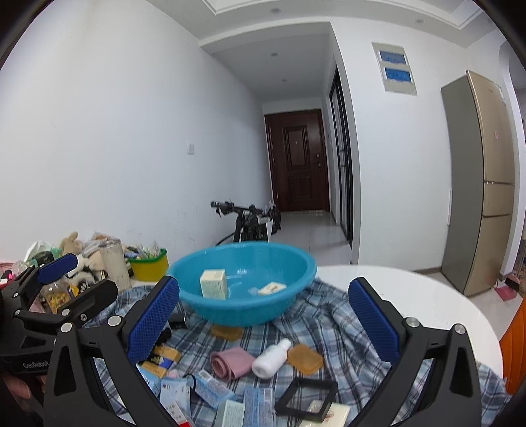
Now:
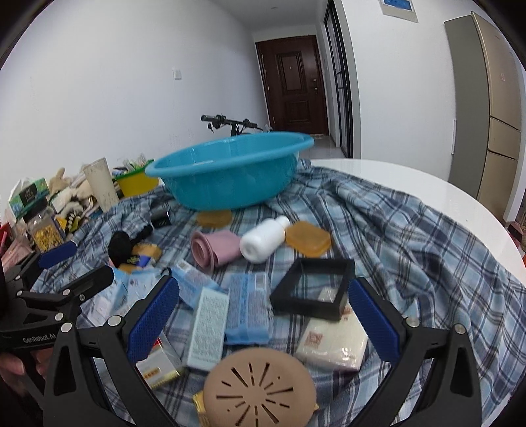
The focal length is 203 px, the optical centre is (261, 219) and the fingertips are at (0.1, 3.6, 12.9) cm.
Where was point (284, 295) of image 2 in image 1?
[284, 404]
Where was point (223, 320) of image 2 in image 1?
[241, 420]
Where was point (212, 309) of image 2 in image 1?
[233, 413]
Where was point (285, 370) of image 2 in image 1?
out of view
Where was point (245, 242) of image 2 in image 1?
[256, 365]
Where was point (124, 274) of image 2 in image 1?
[156, 378]
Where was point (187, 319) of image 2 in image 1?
[209, 414]
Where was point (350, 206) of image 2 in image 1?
[342, 331]
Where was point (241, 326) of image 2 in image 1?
[253, 424]
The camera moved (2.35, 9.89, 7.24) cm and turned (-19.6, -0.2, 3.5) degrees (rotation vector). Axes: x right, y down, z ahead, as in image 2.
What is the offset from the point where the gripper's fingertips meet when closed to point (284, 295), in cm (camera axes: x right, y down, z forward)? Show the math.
Match in image 1: (284, 404)
Lens distortion: too large to triangulate
Estimated depth ≈ 17.8 cm
Right of the camera ≈ 2.1 cm
Down from the camera ≈ 7.0 cm
Offset = (right, down, depth) - fingertips = (2.1, 7.0, 17.8) - (0.1, 3.6, 12.9) = (2.0, 3.4, 4.9) cm
Would the fingertips close on that exact spot? no
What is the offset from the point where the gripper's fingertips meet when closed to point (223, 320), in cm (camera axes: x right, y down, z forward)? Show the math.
Match in image 1: (241, 420)
Lens distortion: large, but it has little effect on this depth
Without the rotation = (241, 420) rotated by (19.6, 0.2, -3.5) degrees = (254, 315)
Shift in x = 254 - 223 = 31 px
Pixels from centre = 254 - 261 = -7 px
Depth = (focal length × move right - pixels from centre × move ahead) / shift = (203 × 2.35 - (-7) × 7.24) / 31 = (477.05 - (-50.68)) / 31 = 527.73 / 31 = 17.0 cm
Right of the camera ≈ -3.5 cm
Down from the camera ≈ 9.4 cm
Offset = (right, down, depth) - fingertips = (-3.5, 9.4, 17.0) - (0.1, 3.6, 12.9) = (-3.6, 5.8, 4.1) cm
Would the fingertips close on that exact spot? no
